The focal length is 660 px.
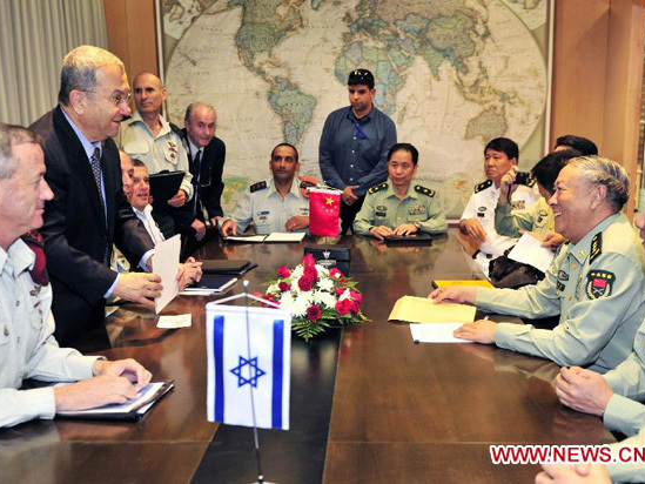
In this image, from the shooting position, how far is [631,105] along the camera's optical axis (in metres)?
5.73

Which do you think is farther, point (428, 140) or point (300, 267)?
point (428, 140)

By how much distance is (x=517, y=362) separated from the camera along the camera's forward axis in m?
2.03

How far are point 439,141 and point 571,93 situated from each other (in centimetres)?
131

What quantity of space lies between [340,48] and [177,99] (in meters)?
1.62

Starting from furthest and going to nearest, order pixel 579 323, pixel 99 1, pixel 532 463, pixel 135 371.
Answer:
pixel 99 1, pixel 579 323, pixel 135 371, pixel 532 463

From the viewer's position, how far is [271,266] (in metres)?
3.50

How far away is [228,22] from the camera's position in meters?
6.26

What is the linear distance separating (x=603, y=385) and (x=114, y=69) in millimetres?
2012

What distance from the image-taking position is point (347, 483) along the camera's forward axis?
1328mm

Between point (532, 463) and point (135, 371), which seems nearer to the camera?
point (532, 463)

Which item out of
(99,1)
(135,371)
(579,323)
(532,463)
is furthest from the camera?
(99,1)

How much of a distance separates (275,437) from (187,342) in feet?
2.38

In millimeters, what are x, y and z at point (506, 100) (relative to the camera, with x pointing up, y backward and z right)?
(1341, -6286, 1748)

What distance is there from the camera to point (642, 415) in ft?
5.62

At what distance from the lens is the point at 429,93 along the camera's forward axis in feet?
20.7

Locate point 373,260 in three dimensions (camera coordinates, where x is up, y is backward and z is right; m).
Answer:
(-0.10, -3.65, 0.28)

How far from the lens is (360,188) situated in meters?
5.43

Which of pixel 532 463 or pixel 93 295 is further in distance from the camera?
pixel 93 295

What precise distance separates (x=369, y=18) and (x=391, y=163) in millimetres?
2159

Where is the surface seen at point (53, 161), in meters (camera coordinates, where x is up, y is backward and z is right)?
(0.29, -2.43, -0.98)

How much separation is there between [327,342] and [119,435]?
2.82 feet

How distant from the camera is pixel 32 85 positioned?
4.86 m
